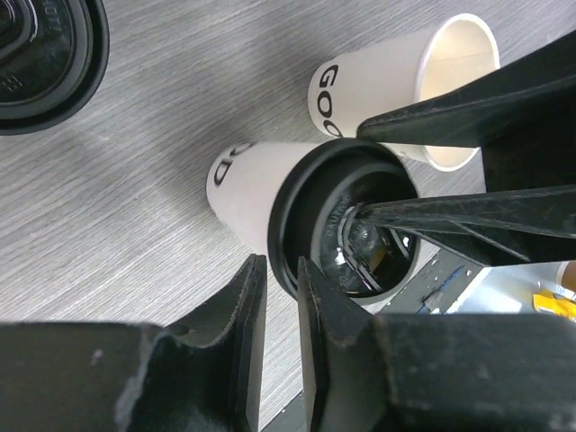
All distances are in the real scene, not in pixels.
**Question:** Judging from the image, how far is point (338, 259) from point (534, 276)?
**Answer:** They're about 27.8 inches apart.

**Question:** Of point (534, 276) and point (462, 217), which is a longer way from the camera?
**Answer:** Point (534, 276), it's more distant.

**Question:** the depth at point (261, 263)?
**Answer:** It's roughly 5.2 inches from the lens.

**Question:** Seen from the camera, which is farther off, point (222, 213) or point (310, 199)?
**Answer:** Probably point (222, 213).

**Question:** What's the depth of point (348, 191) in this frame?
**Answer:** It's about 6.1 inches away.

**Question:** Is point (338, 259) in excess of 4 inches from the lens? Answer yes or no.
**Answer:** Yes.

